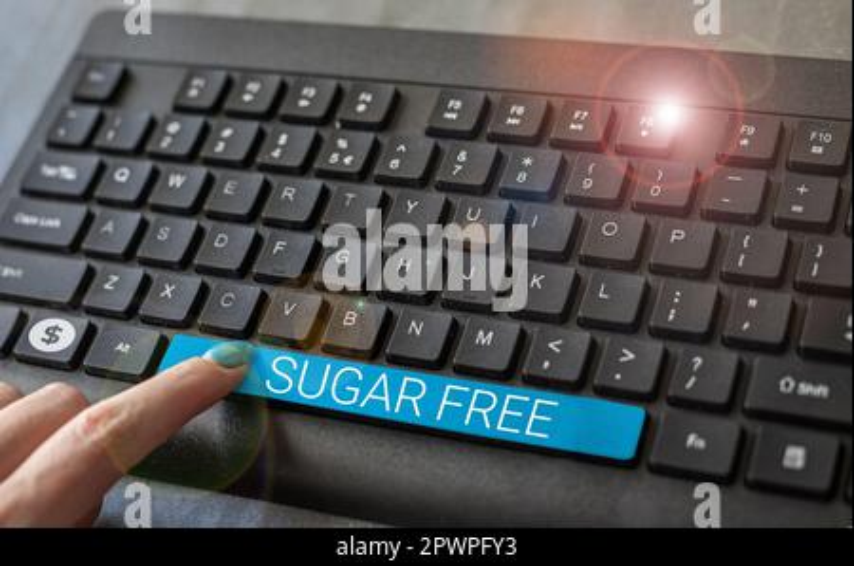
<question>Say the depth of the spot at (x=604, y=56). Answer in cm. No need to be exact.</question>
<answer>46</answer>
